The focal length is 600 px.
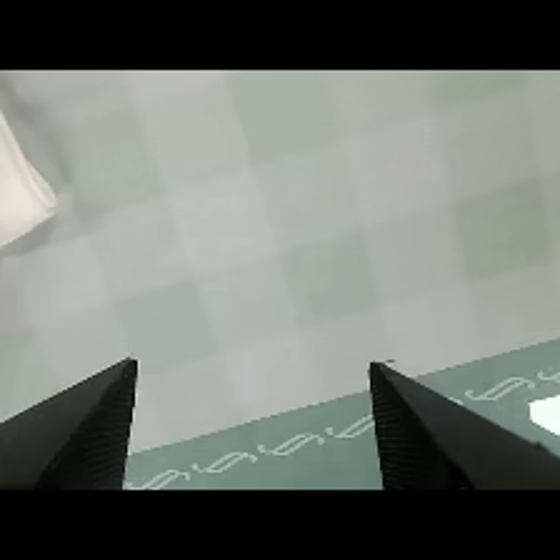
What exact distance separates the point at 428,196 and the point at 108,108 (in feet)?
0.46

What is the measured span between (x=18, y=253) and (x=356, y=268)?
0.15 meters

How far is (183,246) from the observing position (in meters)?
0.27

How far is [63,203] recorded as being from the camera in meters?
0.26

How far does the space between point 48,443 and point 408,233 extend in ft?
0.70

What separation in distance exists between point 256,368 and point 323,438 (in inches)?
2.02

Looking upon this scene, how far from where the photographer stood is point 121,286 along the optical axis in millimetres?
274

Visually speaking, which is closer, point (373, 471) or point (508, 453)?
point (508, 453)

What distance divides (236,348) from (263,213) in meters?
0.07

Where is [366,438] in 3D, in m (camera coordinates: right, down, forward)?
(0.053, 0.075, 0.300)

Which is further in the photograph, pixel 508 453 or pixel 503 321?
pixel 503 321

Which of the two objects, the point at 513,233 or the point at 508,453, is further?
the point at 513,233

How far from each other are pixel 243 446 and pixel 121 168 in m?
0.15

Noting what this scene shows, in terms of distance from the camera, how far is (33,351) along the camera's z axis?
0.28 metres

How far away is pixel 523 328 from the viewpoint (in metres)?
0.28

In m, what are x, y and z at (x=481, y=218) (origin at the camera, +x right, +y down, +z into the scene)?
(0.097, -0.031, 0.265)

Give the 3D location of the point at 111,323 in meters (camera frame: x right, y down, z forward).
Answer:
(-0.070, 0.016, 0.280)

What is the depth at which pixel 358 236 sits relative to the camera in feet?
0.88

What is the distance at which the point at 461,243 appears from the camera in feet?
0.88

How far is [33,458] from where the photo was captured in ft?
0.26

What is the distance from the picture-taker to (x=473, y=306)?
278 mm
